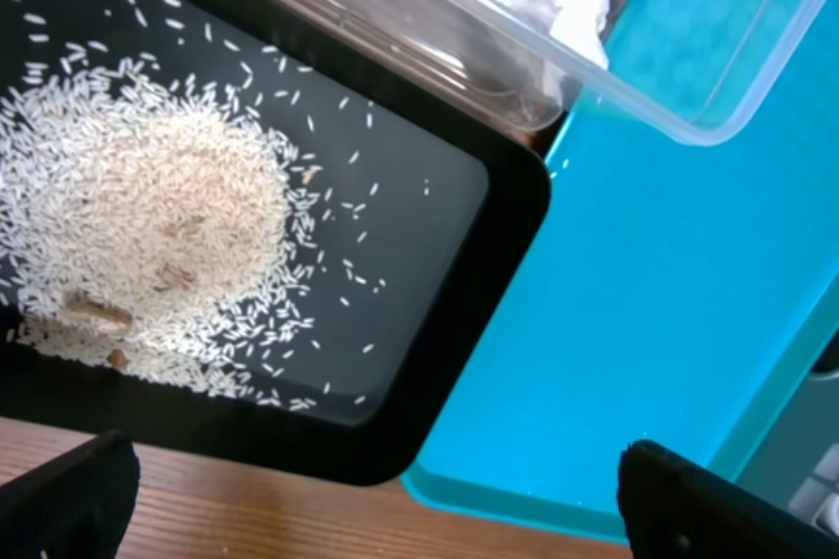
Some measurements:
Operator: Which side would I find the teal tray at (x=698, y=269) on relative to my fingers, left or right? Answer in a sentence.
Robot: For alignment with the teal tray at (x=698, y=269), the direction of travel is right.
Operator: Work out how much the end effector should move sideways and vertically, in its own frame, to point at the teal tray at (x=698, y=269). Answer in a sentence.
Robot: The sideways and vertical offset from the gripper's axis to the teal tray at (x=698, y=269) is 0.211 m right and 0.068 m down.
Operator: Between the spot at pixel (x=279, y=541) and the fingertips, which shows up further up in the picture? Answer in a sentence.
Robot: In the picture, the fingertips appear further up.
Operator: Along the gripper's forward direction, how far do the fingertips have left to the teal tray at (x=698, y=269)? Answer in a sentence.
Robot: To be level with the teal tray at (x=698, y=269), the gripper must still advance 0.233 m.
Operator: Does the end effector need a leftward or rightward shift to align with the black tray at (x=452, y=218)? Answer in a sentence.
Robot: In this image, the black tray at (x=452, y=218) sits on the gripper's right.
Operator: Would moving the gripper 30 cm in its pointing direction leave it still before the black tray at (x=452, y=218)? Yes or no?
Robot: No
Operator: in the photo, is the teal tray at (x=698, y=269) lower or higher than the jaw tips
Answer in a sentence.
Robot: In the photo, the teal tray at (x=698, y=269) appears higher than the jaw tips.
